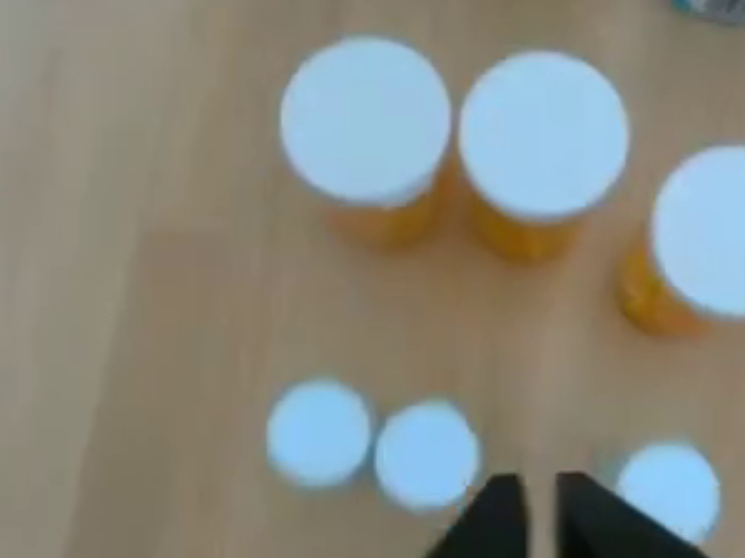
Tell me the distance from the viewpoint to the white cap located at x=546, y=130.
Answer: ~205 mm
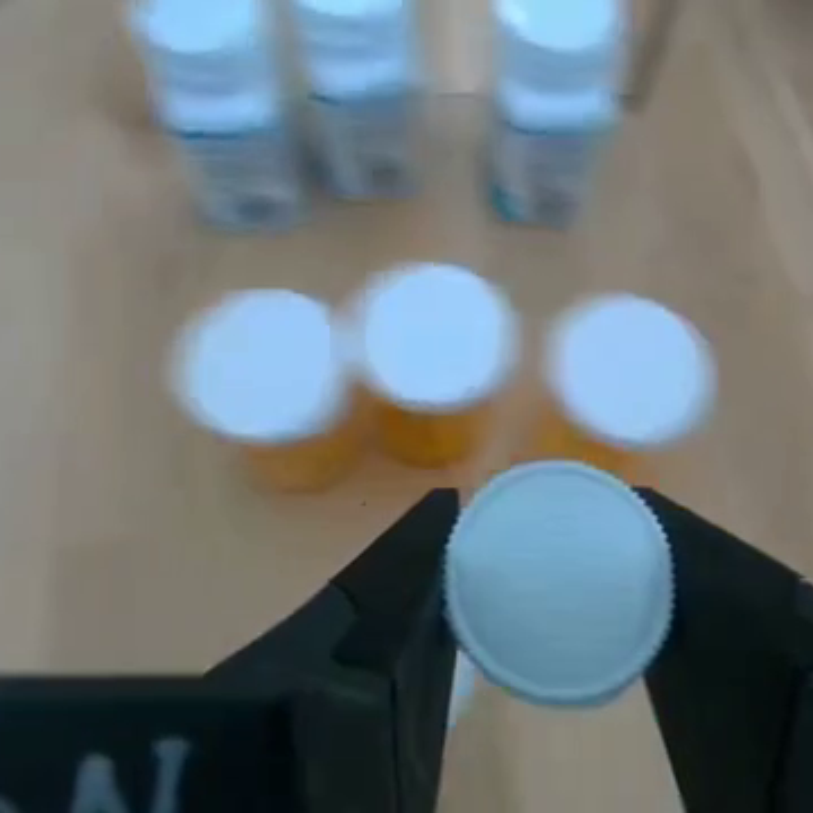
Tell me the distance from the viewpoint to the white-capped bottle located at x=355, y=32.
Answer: ~237 mm
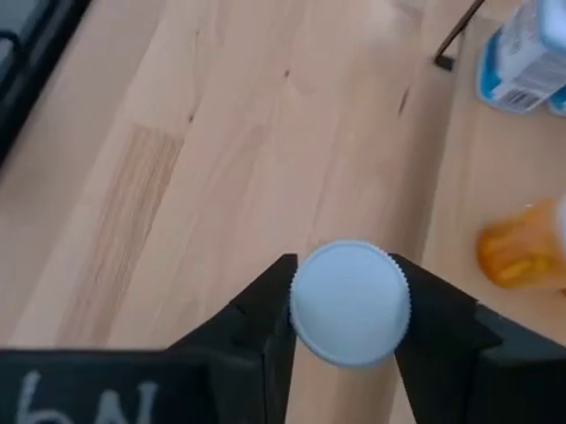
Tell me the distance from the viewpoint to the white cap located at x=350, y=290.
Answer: ~83 mm
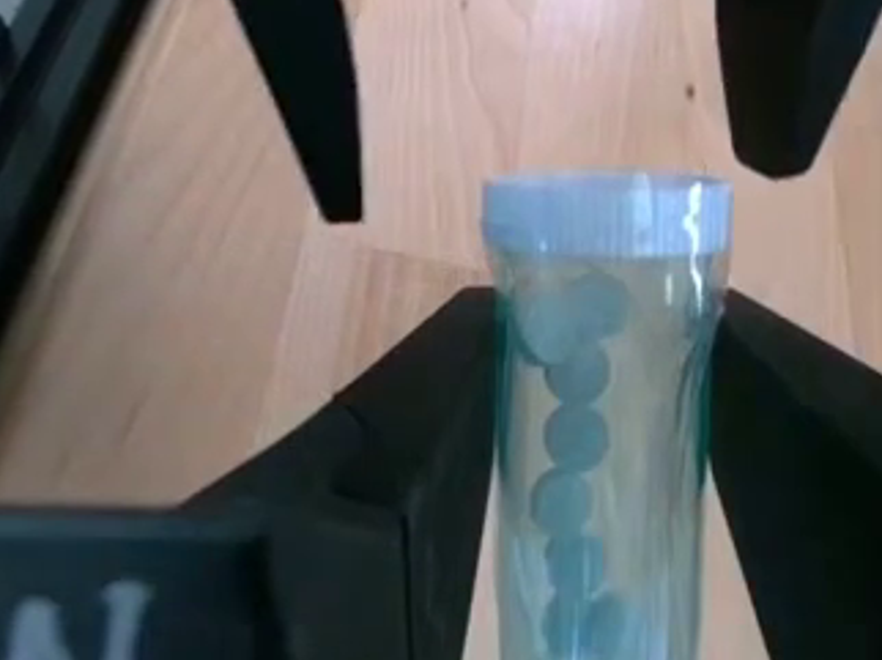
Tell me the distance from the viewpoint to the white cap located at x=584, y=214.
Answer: ~87 mm
